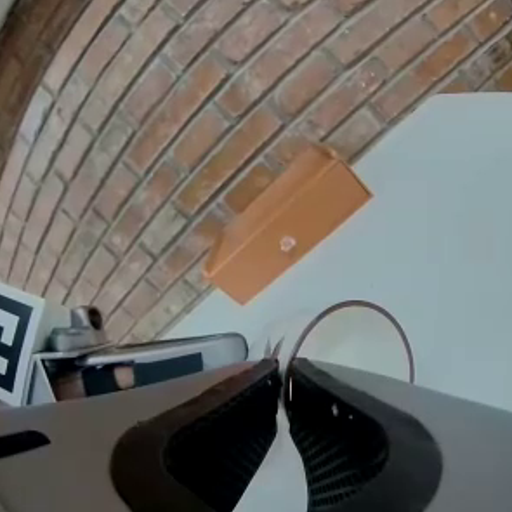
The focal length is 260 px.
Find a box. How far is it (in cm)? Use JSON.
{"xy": [318, 191], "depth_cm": 31.2}
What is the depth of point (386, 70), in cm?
37.4
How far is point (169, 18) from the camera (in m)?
0.33
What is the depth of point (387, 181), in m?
0.32
